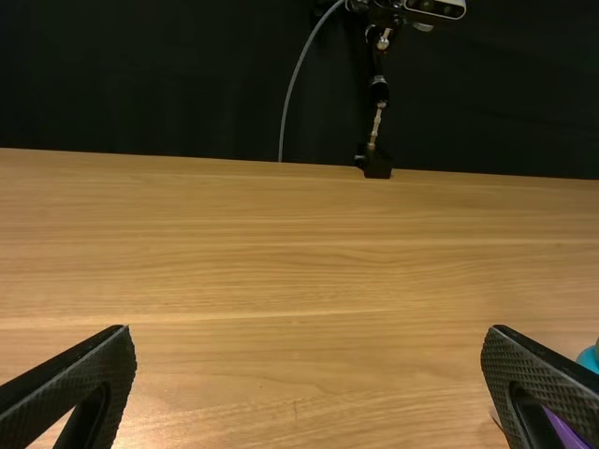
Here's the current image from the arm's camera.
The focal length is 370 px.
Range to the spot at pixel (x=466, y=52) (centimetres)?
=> 66.4
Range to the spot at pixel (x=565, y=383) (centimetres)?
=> 6.1
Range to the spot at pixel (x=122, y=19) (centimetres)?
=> 53.6
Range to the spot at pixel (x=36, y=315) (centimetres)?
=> 28.1
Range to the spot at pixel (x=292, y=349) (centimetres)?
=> 28.8
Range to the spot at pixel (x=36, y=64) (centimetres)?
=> 54.7
